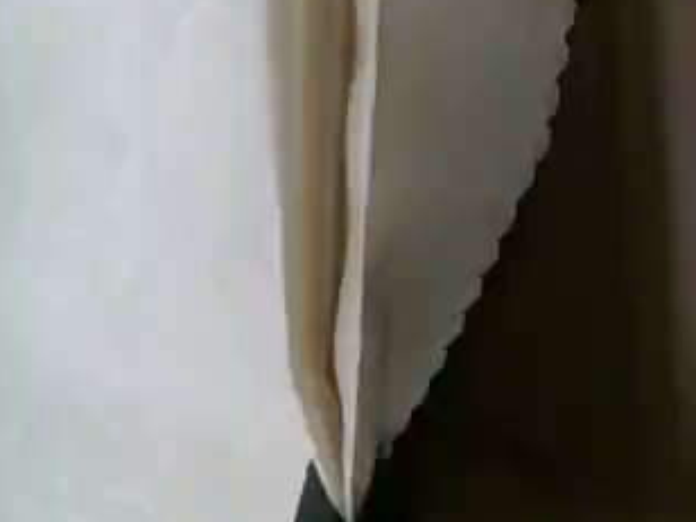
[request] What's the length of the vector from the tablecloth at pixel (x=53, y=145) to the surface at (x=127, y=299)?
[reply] It's about 2.0 inches.
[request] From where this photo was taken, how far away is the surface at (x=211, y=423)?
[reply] It's 8.3 inches away.
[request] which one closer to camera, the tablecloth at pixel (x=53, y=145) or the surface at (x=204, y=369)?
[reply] The surface at (x=204, y=369), by the look of it.
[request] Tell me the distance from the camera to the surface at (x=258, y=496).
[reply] I'd estimate 7.9 inches.
